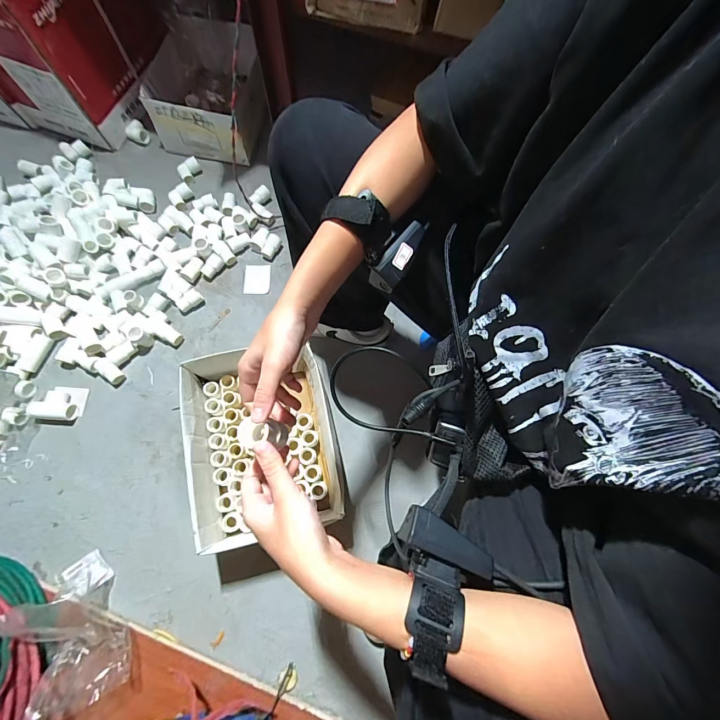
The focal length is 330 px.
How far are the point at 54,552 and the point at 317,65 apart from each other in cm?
93.4

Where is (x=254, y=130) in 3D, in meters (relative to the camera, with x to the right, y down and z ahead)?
(-0.253, -0.552, 0.800)

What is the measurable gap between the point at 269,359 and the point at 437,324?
21.6 cm

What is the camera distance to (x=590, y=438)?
0.700ft

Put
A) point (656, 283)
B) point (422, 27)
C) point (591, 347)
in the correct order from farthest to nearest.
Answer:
point (422, 27), point (591, 347), point (656, 283)

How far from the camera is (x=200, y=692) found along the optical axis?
50.5 cm

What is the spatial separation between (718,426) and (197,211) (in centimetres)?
85.7

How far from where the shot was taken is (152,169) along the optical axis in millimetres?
798

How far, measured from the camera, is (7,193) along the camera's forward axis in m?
0.697

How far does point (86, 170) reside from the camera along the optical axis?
28.34 inches

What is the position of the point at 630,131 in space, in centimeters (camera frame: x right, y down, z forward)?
(14.0, -11.8, 17.2)

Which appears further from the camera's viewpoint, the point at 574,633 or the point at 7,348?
the point at 7,348

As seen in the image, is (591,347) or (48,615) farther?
(48,615)

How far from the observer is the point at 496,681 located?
7.79 inches

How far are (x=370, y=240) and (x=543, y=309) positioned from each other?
0.564ft

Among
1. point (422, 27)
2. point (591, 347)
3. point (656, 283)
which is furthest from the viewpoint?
point (422, 27)

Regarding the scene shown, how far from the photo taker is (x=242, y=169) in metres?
0.796

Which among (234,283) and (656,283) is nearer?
(656,283)

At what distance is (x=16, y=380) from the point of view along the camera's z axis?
588 mm

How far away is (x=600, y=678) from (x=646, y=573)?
0.065 m

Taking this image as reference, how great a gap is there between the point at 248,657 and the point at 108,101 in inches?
43.63

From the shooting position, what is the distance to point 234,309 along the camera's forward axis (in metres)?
0.715

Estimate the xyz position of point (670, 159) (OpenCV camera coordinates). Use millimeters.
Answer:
(152, -98, 162)
